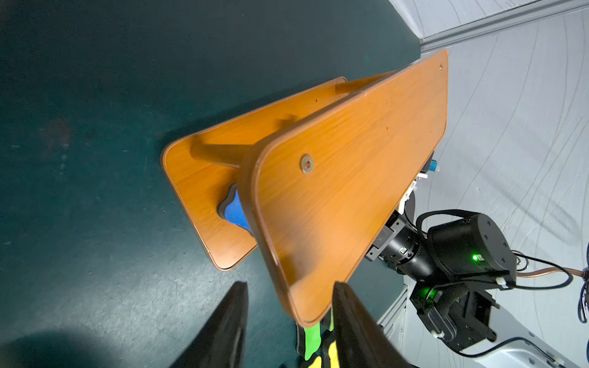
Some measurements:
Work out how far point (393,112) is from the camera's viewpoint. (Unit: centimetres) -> 15.2 centimetres.
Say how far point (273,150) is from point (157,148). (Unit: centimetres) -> 14.2 centimetres.
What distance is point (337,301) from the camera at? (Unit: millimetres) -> 85 millimetres.
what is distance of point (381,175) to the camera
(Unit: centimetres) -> 14.6 centimetres.
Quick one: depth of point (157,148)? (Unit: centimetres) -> 17.2 centimetres.
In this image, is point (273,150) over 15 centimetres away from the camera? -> Nope.
